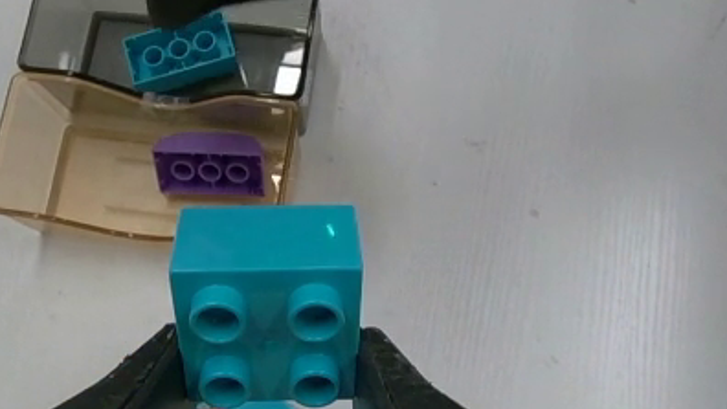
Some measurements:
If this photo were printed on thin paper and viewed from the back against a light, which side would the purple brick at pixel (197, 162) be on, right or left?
right
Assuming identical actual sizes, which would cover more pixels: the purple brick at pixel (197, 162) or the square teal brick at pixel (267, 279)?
the square teal brick
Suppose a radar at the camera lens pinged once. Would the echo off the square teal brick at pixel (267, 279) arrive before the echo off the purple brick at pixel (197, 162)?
yes
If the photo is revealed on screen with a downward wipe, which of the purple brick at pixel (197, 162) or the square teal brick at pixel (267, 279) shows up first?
the purple brick
